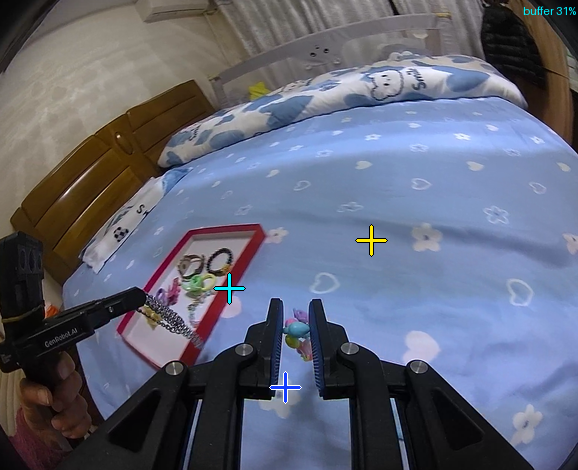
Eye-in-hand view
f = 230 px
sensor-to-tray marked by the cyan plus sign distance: 32.9 cm
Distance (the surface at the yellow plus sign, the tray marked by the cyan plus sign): 21.8 cm
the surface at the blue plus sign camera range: 19.4 cm
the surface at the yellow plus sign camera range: 30.4 cm
